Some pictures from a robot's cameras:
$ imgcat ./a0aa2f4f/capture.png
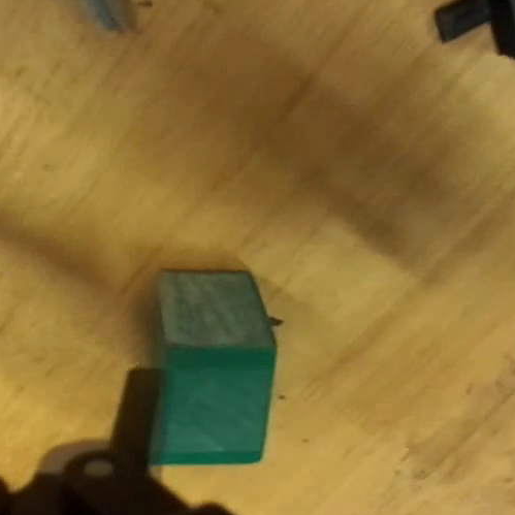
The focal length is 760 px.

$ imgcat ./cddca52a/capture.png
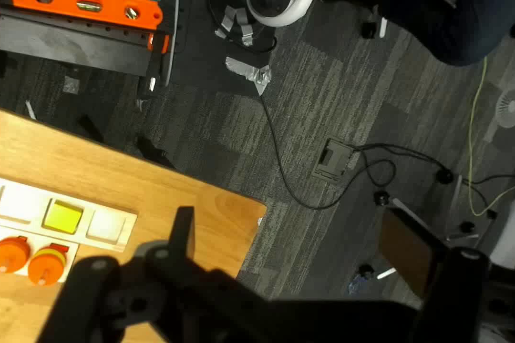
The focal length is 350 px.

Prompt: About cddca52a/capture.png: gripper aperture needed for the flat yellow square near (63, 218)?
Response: 3.8 centimeters

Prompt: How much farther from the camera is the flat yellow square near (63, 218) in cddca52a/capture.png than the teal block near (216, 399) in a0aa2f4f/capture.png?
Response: 22.9 centimeters

